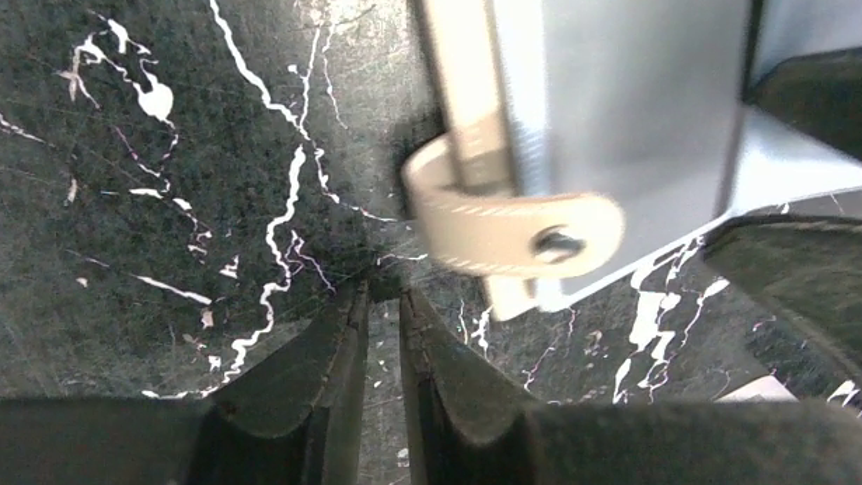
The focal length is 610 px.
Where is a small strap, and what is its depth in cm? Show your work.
Location: (481, 230)
Edges: (405, 184), (602, 263)
Size in pixels = √((602 − 405)² + (263 − 184)²) = 212 px
Physical size ≈ 4.2 cm
Distance from the camera = focal length × physical size ÷ size in pixels = 610 × 4.2 ÷ 212 = 12.1 cm
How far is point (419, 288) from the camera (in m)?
0.156
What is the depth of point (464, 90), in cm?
11.5
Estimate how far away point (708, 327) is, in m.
0.217
